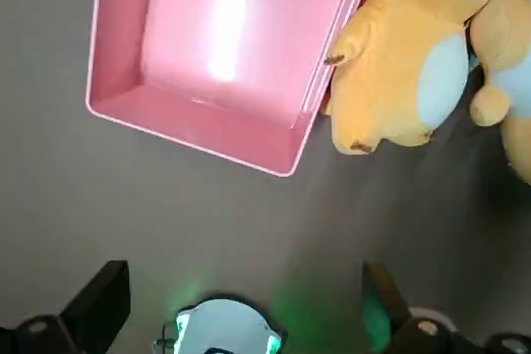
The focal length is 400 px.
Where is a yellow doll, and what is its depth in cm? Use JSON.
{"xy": [400, 55], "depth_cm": 34.1}
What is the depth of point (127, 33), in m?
0.448
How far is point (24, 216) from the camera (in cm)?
64.6
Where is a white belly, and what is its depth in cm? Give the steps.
Location: (443, 82)
Edge pixels: (432, 127), (453, 36)
Size in pixels = sqrt((453 - 432)**2 + (127 - 36)**2) = 93 px
Actual size ~ 8.3 cm
Depth = focal length * actual size / size in pixels = 400 * 8.3 / 93 = 35.7 cm
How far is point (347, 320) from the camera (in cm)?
65.2
